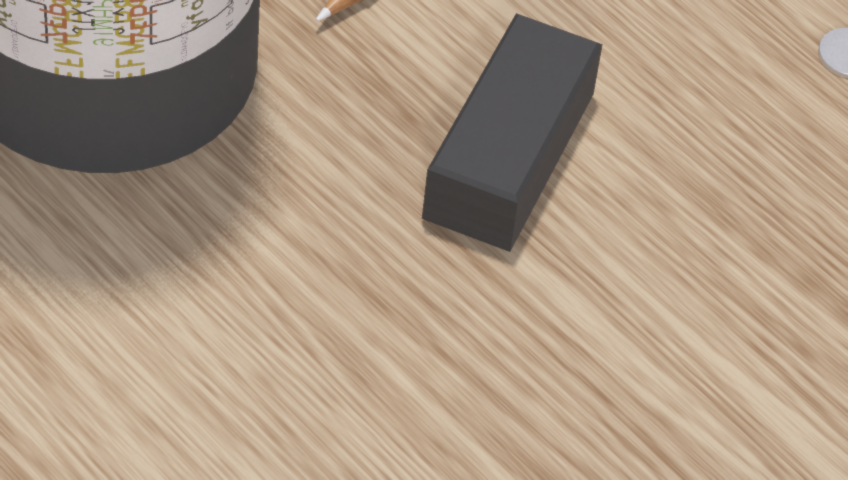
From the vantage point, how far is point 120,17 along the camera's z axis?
2.441 ft

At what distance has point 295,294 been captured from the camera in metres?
0.771

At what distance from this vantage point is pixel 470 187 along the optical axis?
77.1 centimetres

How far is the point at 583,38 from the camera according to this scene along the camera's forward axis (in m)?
0.805

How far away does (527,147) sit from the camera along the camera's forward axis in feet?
2.554

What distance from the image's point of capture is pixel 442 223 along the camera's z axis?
78.7 cm

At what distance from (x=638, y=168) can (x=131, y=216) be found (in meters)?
0.145

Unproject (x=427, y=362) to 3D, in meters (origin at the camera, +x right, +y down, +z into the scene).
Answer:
(0.001, 0.033, 0.760)

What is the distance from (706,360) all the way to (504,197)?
0.231 feet

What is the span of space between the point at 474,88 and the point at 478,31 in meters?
0.049

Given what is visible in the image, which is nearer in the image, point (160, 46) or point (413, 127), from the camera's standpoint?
point (160, 46)

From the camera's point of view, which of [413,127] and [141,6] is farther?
[413,127]

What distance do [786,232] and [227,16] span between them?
0.553 ft

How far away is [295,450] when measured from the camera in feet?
2.427

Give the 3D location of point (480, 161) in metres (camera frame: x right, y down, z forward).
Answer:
(0.015, -0.021, 0.774)

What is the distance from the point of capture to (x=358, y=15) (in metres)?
0.838

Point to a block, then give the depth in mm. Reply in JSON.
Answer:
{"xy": [511, 132], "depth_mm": 781}
